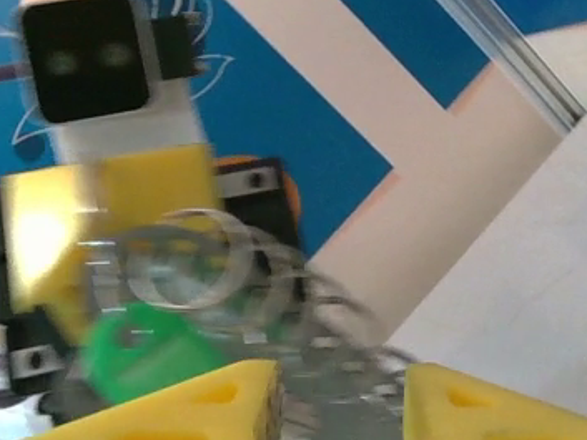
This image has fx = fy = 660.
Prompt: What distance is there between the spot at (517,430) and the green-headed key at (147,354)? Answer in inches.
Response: That's roughly 3.2 inches.

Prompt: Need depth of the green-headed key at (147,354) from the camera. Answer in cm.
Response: Maybe 13.2 centimeters.

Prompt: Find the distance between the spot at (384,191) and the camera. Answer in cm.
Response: The camera is 88.8 centimeters from the spot at (384,191).

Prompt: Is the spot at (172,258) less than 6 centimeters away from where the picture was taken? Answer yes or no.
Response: No

